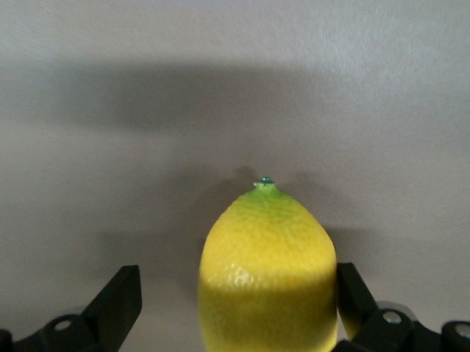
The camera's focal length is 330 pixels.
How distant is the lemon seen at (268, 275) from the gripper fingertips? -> 0.049 metres
